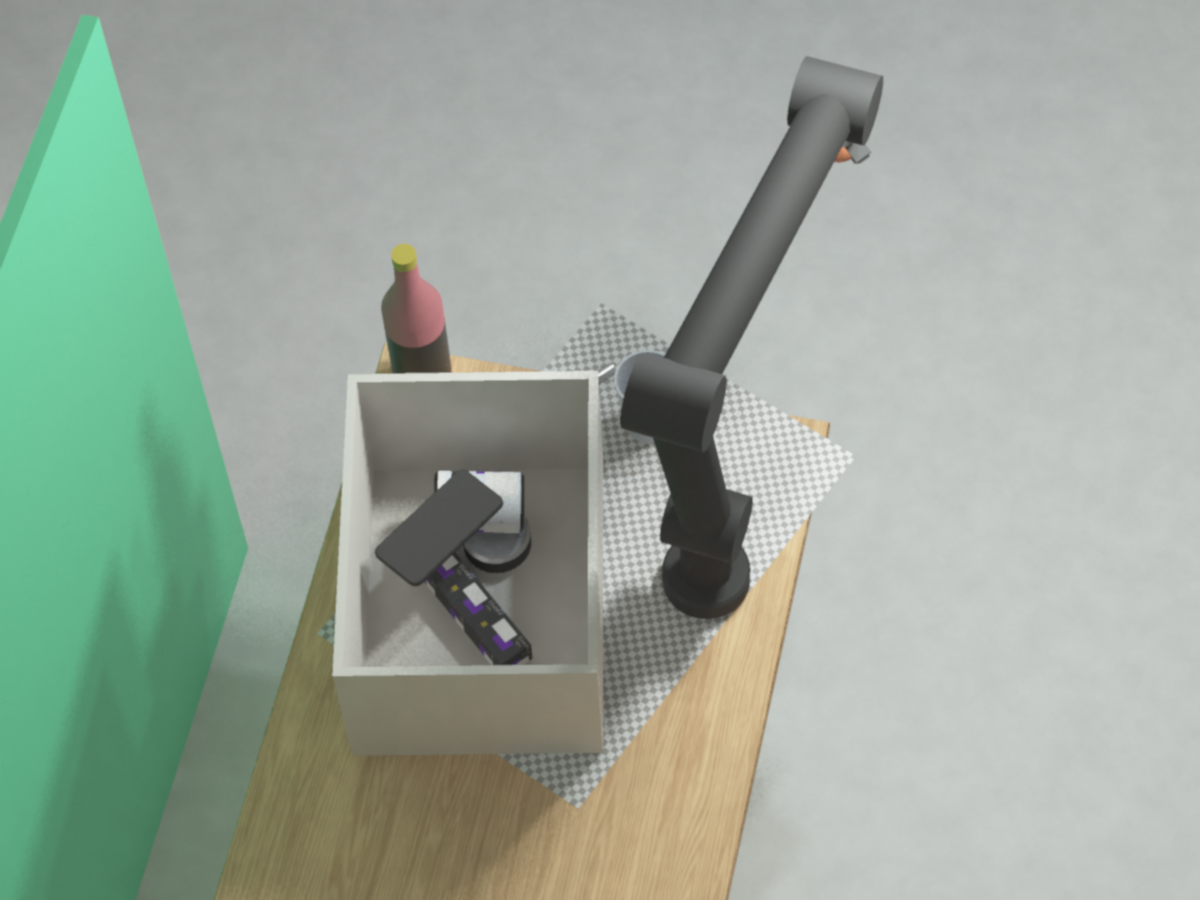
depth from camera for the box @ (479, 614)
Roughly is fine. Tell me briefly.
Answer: It's 3.6m away.
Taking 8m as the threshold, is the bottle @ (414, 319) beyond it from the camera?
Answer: no
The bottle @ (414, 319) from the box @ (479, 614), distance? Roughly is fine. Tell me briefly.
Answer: I'd say 0.4m.
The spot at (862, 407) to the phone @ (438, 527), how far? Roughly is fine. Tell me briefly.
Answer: approx 1.2m
